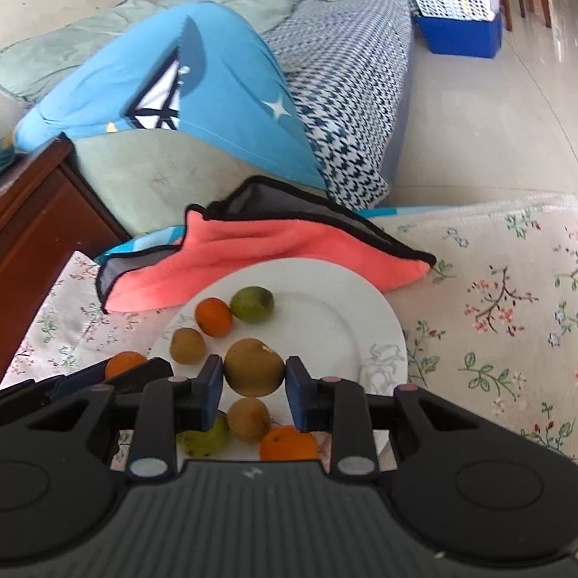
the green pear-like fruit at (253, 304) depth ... 26.1 centimetres.
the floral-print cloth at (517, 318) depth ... 18.5 centimetres.
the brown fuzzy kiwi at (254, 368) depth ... 13.1 centimetres.
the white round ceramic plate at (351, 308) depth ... 23.9 centimetres.
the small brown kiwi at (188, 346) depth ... 26.5 centimetres.
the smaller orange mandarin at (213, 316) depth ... 26.8 centimetres.
